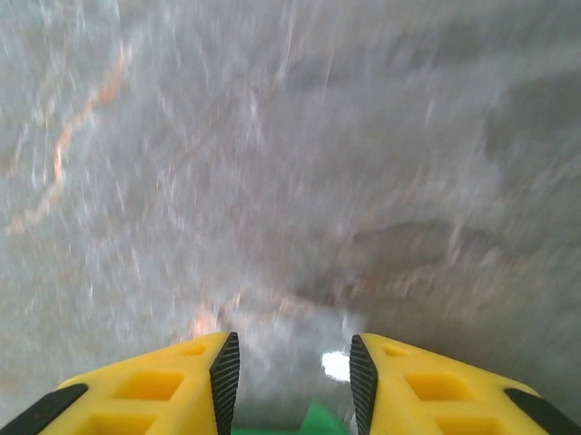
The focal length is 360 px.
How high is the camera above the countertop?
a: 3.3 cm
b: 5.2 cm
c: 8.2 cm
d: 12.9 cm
c: 8.2 cm
